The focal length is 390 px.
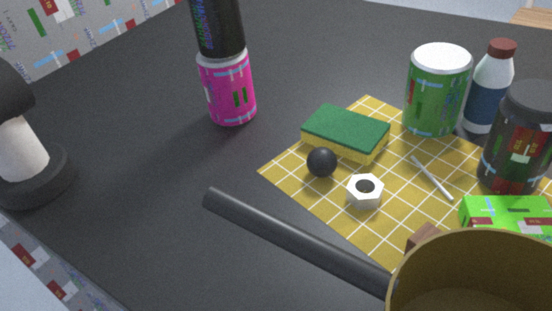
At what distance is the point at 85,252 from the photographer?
1.520 ft

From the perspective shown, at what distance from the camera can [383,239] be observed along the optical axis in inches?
17.17

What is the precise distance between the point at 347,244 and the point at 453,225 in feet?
0.40

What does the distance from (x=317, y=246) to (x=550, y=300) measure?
20.5 cm

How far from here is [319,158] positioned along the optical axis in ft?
1.60

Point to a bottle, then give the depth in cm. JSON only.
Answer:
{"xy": [489, 86], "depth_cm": 49.6}

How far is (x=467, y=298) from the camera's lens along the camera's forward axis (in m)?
0.38

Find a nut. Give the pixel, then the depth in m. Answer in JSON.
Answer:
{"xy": [364, 185], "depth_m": 0.486}

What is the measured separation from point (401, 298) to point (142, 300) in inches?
10.23

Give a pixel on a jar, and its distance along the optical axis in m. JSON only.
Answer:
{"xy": [519, 140], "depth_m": 0.405}

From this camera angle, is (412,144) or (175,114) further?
(175,114)

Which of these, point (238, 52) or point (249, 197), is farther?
point (238, 52)

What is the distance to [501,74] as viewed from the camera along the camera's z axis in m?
0.48

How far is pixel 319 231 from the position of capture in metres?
0.45

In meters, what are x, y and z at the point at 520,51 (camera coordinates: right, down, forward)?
(0.425, -0.181, 0.686)

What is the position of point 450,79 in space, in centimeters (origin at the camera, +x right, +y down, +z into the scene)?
(21.1, -9.1, 47.6)

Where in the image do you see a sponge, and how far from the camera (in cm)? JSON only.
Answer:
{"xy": [345, 132], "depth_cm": 53.3}

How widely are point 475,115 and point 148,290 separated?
0.46 metres

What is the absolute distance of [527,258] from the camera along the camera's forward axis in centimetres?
32.7

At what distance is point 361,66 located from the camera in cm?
69.9

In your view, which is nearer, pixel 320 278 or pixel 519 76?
pixel 320 278
